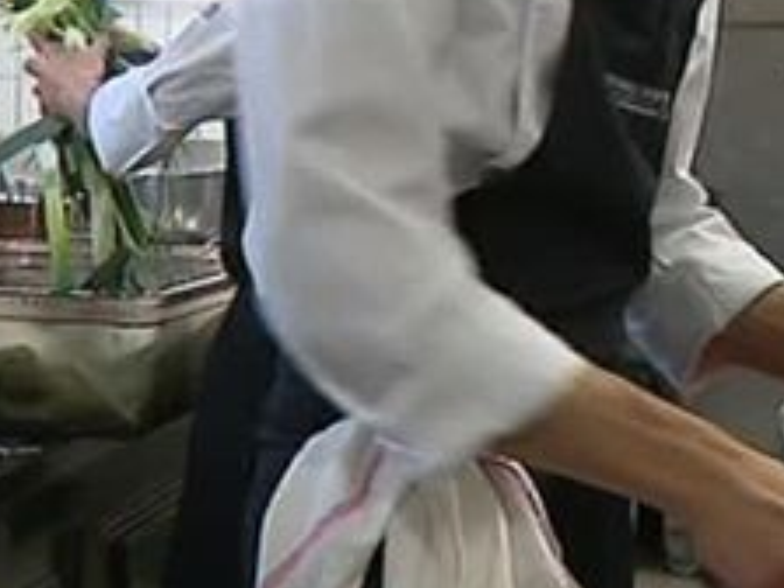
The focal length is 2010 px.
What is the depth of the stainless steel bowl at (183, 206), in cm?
290.2
